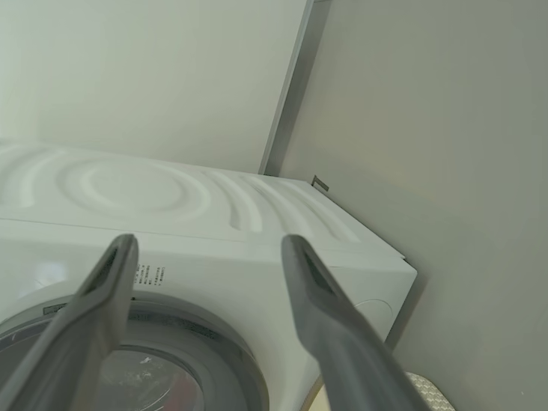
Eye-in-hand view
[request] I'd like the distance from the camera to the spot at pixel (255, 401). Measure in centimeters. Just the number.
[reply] 52.5
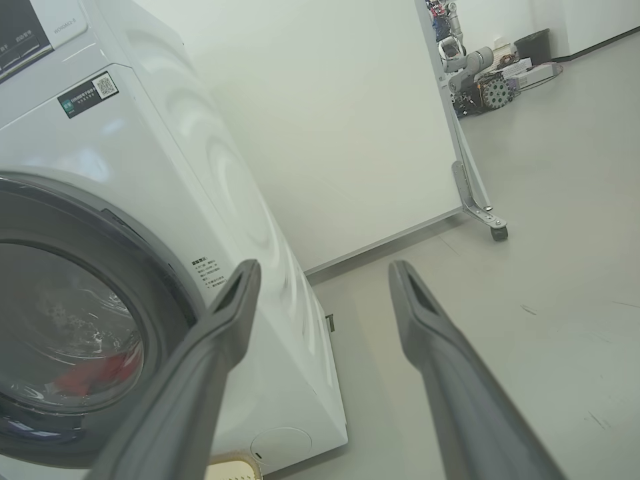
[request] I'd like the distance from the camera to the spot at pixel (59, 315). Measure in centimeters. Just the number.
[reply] 48.9
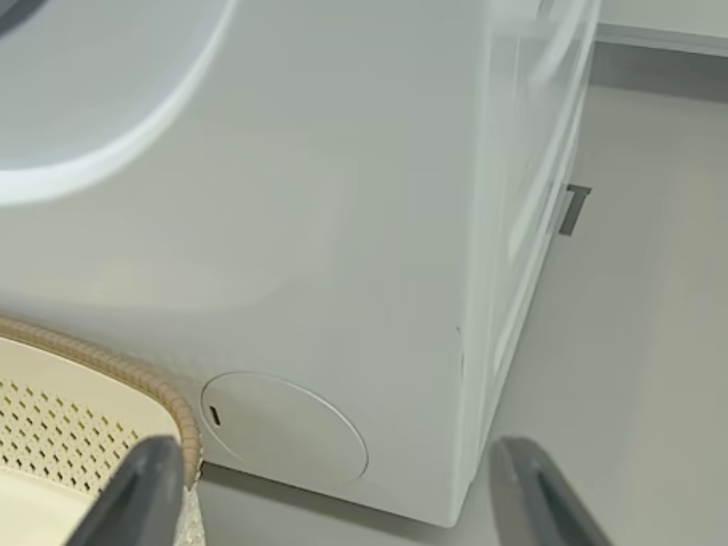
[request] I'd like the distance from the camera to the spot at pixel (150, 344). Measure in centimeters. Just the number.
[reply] 45.1
